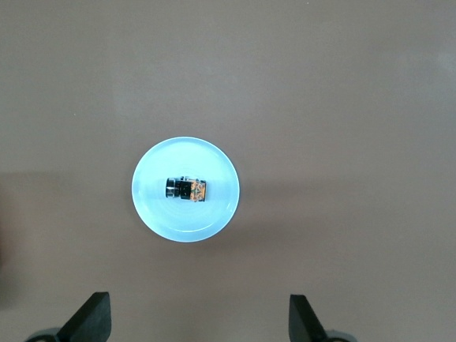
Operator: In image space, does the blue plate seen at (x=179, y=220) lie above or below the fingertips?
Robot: above
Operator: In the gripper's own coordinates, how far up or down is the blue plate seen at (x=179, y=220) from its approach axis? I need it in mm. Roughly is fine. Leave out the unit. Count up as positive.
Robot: -38
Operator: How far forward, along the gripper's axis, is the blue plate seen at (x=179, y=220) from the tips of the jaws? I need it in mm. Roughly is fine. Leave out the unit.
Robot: 382
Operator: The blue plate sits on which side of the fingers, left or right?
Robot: left
